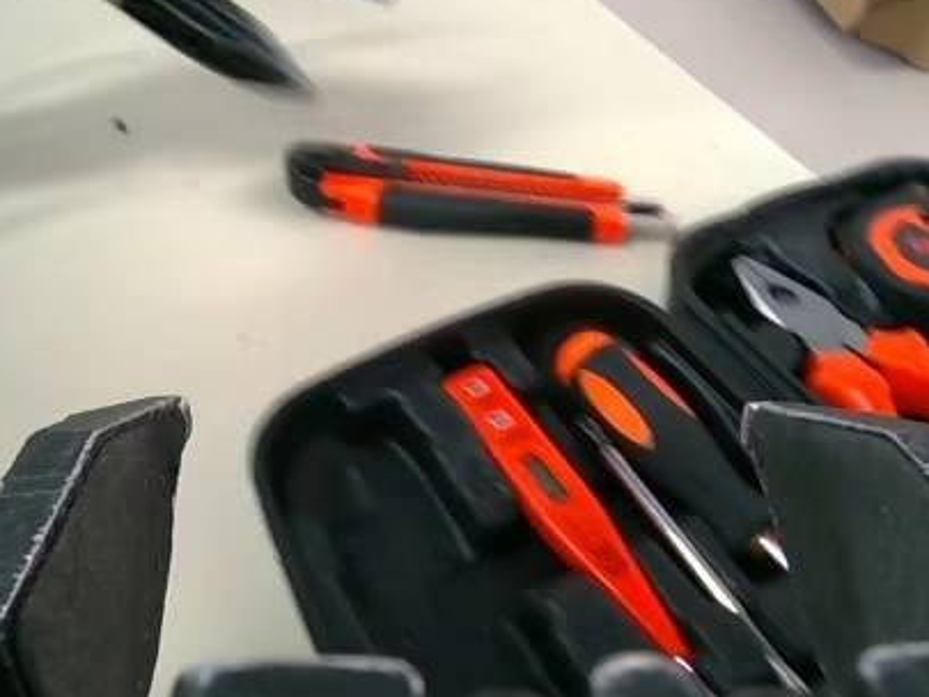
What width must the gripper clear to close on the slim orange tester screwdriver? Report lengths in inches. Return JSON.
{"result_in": 0.7}
